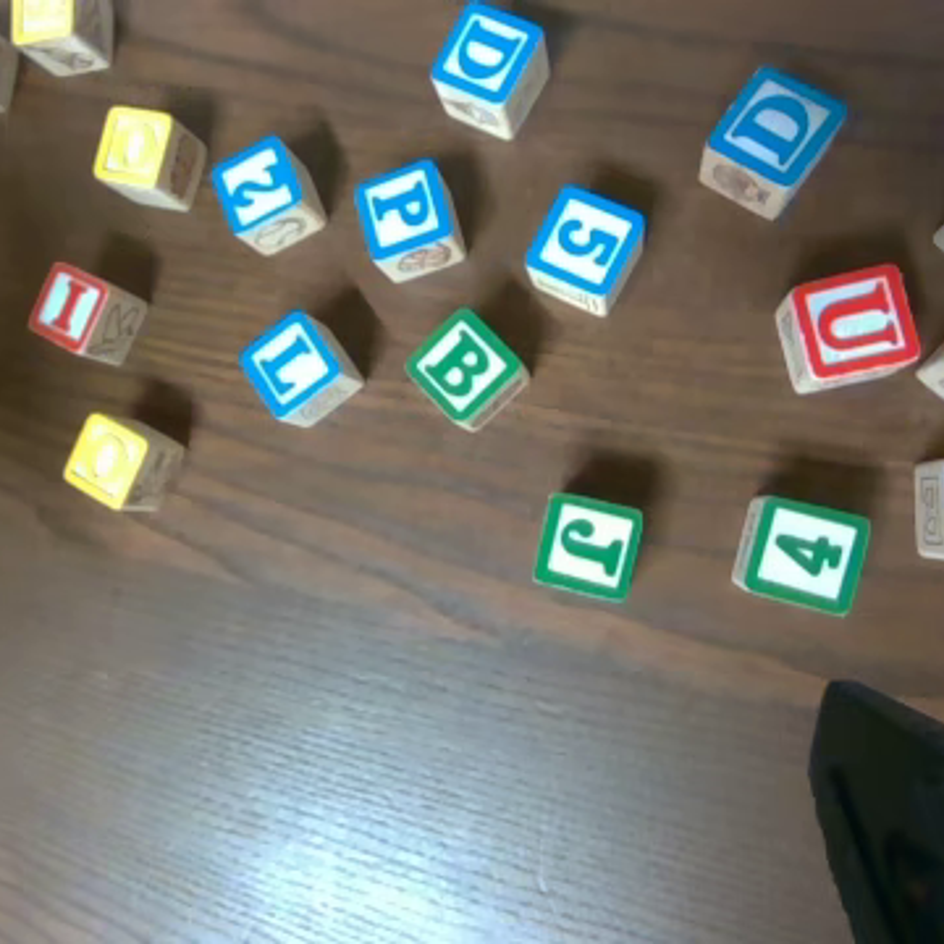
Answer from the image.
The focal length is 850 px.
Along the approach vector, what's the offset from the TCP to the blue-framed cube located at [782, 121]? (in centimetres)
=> 21.3 centimetres
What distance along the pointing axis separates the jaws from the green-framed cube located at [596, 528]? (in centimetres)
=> 17.0 centimetres
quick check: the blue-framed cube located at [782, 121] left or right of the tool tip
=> right
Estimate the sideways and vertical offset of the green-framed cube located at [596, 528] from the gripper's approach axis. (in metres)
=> 0.078 metres right, 0.060 metres down
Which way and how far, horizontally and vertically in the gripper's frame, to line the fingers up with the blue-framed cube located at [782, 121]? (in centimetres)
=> 13.3 centimetres right, 6.0 centimetres up
